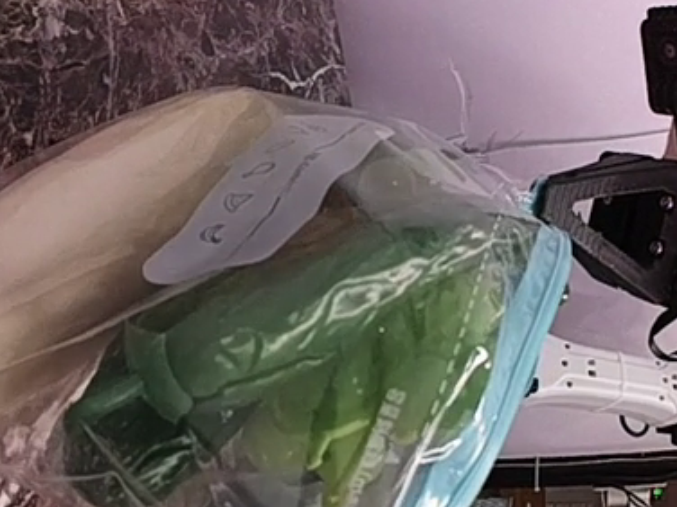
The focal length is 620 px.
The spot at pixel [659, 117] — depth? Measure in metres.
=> 0.610 m
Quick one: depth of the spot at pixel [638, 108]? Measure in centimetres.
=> 61.6 cm
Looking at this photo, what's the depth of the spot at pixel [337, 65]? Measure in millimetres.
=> 598 mm
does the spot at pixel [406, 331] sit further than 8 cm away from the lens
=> yep
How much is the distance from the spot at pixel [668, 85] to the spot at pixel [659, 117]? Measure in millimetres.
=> 403 mm
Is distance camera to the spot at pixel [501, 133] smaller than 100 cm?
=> yep
